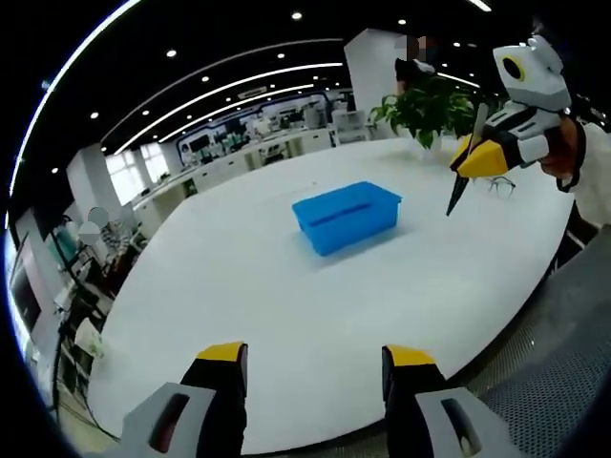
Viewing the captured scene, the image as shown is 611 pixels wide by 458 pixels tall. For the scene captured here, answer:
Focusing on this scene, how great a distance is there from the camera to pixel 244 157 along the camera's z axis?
2355 mm

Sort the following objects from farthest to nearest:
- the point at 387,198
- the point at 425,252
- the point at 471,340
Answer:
the point at 387,198
the point at 425,252
the point at 471,340

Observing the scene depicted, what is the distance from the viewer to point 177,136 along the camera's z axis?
409.8 cm

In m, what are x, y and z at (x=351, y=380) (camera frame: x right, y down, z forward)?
(0.033, 0.127, 0.163)

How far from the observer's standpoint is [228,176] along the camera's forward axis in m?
2.384

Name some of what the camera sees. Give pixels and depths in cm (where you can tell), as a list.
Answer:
- tweezers [458,196]: 15.9 cm
- container [346,216]
- plant [430,106]: 45.9 cm

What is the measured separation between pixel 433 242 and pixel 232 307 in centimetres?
32.8

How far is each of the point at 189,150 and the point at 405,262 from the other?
603.8 cm

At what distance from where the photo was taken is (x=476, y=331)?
158mm

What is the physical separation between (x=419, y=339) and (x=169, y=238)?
0.744 m

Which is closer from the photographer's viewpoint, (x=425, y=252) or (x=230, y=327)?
(x=230, y=327)

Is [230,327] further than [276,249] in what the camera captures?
No

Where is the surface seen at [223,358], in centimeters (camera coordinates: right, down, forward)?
(-4.7, 5.5, 8.2)

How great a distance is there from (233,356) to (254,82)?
239.33 inches

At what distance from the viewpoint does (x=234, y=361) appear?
0.081 m

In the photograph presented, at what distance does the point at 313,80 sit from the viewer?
4.177 metres

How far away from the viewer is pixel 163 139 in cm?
396.8

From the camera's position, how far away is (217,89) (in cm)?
306.4
